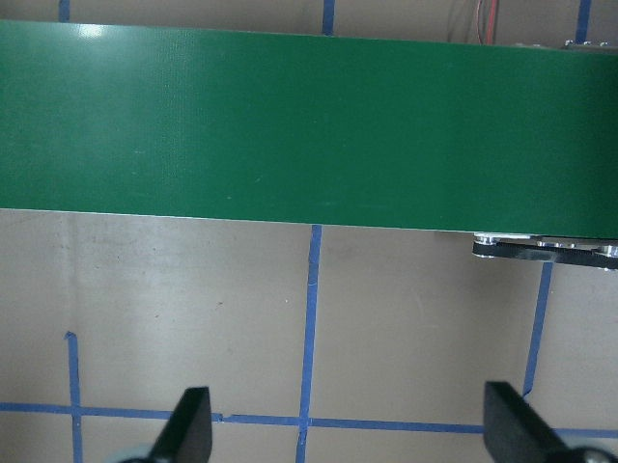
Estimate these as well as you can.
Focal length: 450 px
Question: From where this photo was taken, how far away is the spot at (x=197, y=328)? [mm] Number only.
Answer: 465

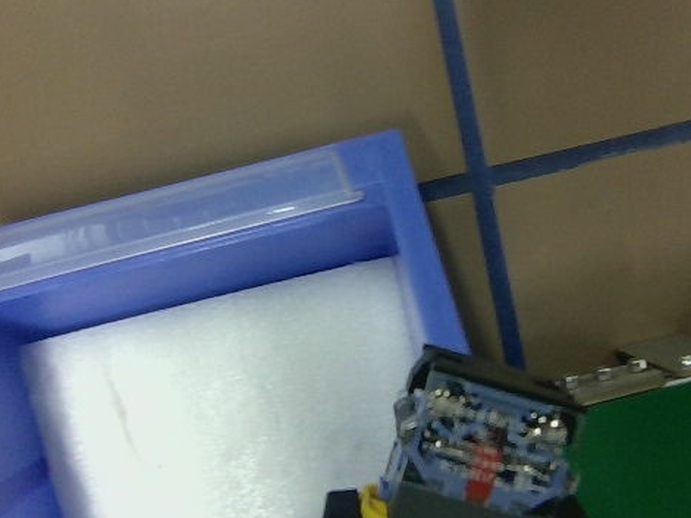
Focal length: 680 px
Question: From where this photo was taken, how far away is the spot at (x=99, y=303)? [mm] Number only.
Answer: 296

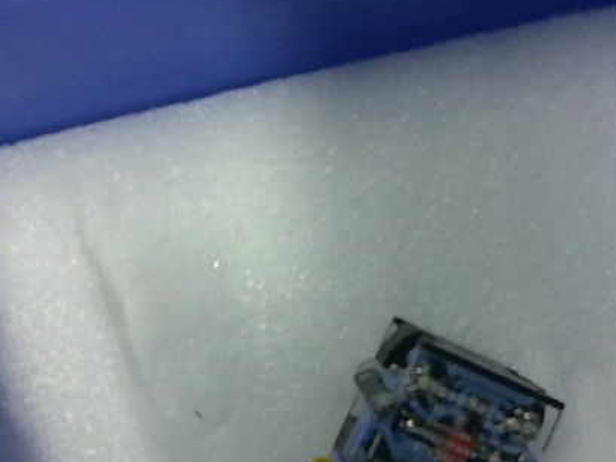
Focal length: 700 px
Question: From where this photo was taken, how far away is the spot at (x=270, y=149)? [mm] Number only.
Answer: 159

